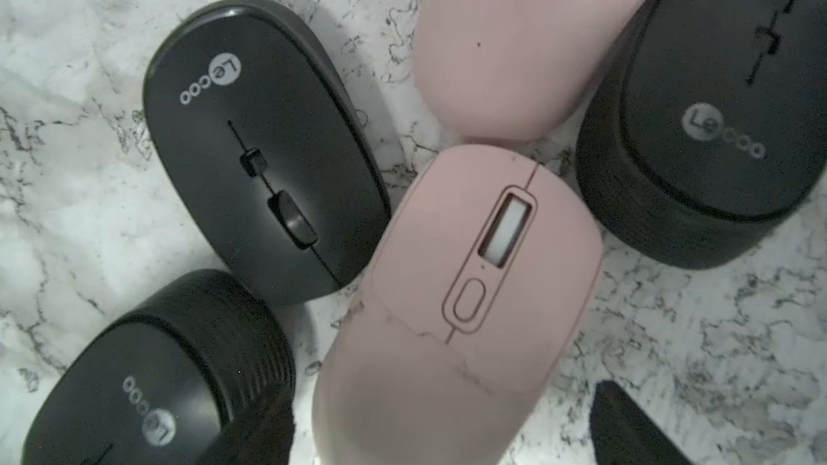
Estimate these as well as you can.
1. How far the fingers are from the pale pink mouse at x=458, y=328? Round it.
Approx. 2 cm
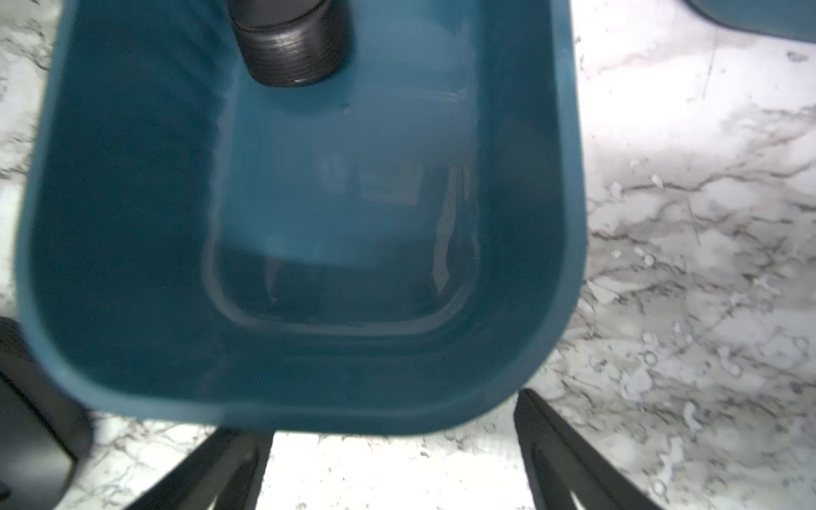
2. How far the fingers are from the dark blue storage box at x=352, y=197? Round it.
Approx. 9 cm
